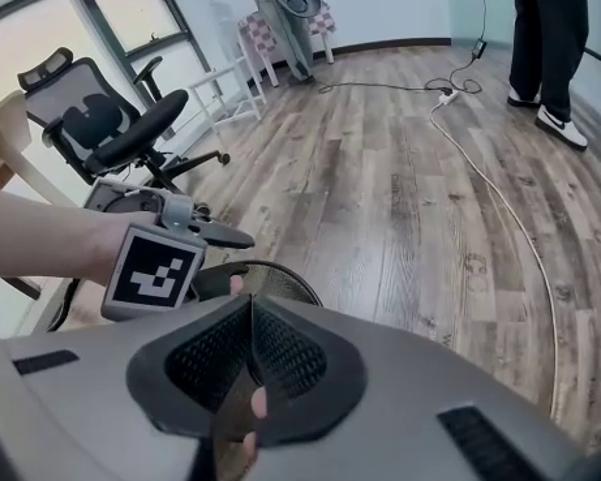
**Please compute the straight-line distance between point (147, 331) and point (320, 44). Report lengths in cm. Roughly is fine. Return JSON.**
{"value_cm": 302}

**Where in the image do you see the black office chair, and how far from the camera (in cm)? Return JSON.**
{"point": [103, 127], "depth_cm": 58}

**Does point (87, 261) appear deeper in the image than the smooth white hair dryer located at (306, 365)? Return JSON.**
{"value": null}

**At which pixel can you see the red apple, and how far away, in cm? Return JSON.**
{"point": null, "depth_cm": null}

